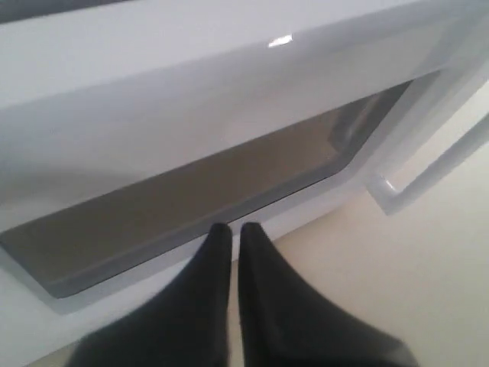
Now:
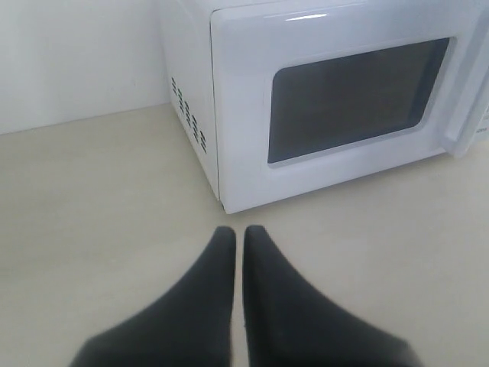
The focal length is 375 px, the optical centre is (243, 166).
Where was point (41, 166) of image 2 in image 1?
out of view
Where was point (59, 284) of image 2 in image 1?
out of view
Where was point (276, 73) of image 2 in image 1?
out of view
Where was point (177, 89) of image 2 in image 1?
out of view
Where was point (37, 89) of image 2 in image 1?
out of view
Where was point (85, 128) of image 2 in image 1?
out of view
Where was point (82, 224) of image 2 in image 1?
out of view
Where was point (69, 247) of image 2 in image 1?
out of view
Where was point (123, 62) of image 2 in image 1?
out of view
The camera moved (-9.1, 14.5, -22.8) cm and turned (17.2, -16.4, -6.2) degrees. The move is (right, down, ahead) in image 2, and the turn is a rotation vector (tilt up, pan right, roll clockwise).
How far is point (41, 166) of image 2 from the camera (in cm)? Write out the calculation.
Match in image 1: out of view, so can't triangulate
Depth ~ 53.5 cm
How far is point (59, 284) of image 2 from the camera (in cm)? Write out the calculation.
Match in image 1: out of view, so can't triangulate
Depth ~ 38.9 cm
